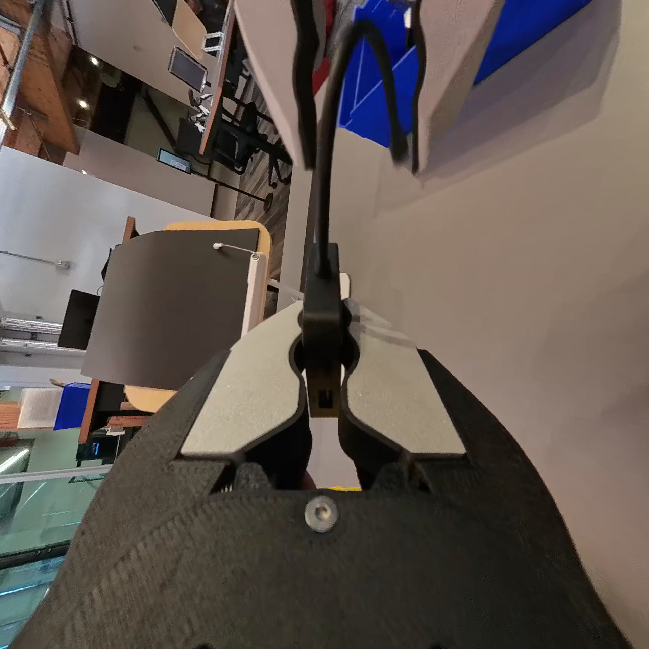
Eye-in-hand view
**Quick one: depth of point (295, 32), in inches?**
3.6

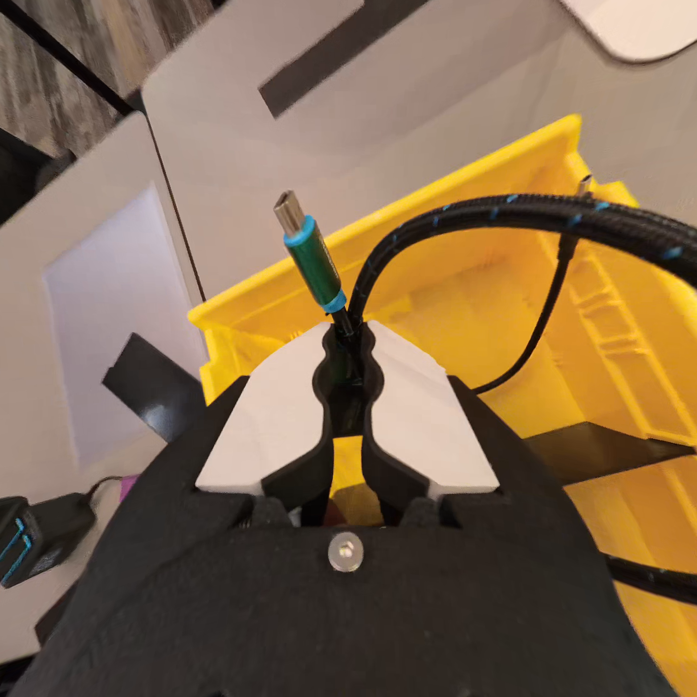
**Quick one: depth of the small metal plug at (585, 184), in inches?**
4.9

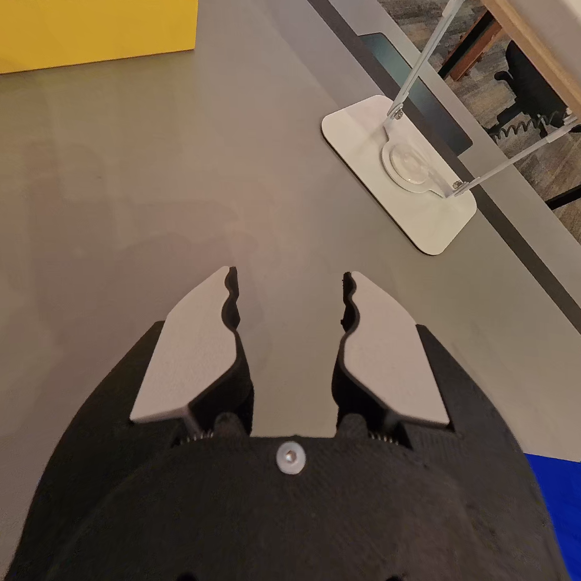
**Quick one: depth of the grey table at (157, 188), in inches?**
8.5

